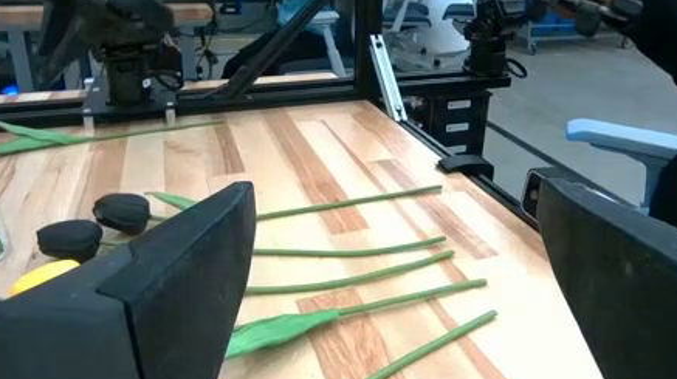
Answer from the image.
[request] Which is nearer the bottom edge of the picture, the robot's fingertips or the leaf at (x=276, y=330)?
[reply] The leaf at (x=276, y=330).
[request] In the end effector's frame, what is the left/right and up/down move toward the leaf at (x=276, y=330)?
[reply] 0.07 meters to the left, 0.20 meters down.
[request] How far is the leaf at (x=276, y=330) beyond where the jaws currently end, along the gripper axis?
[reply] 0.18 meters.
